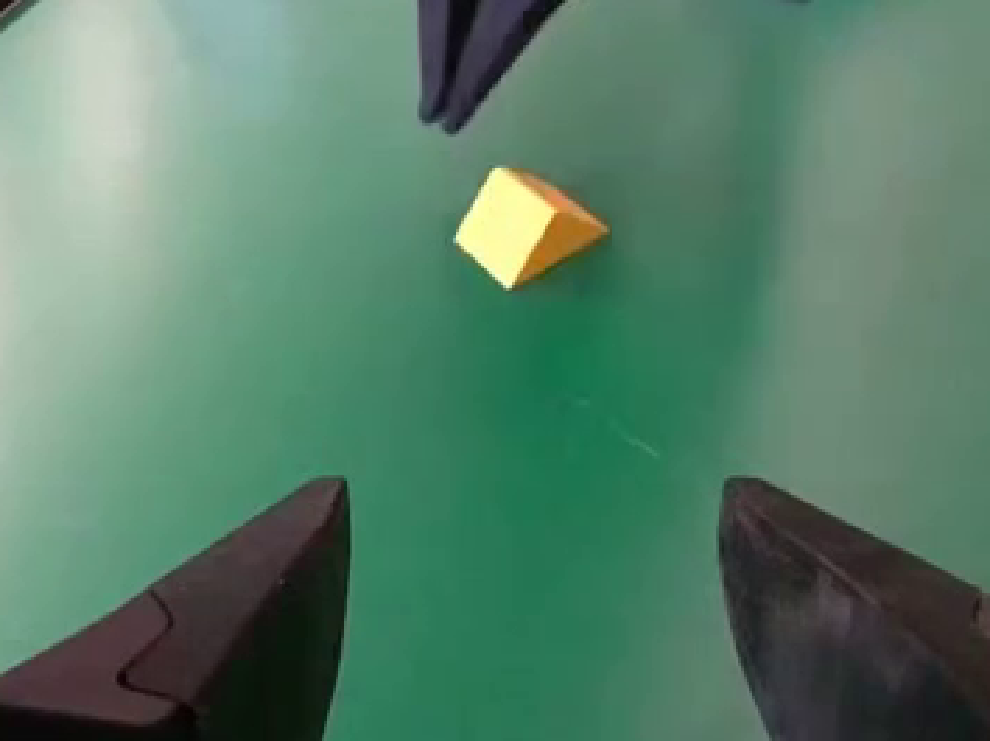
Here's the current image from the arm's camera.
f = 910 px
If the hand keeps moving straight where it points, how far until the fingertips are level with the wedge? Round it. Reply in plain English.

The remaining forward travel before the fingers are even with the wedge is 7 inches.

